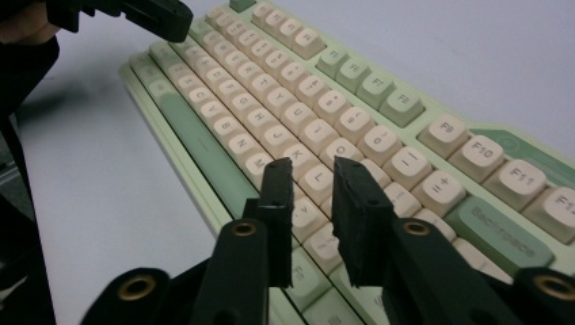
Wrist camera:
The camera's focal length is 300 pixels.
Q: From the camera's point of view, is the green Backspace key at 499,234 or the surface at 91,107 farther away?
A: the surface at 91,107
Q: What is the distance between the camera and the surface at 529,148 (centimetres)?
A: roughly 13.9 cm
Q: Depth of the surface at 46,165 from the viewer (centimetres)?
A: roughly 22.1 cm
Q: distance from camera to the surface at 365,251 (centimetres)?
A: roughly 7.5 cm
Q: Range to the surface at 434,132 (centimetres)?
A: roughly 14.6 cm
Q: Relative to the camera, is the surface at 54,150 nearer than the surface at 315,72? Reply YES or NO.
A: NO
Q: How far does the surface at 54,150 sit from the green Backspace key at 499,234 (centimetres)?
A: roughly 29.3 cm
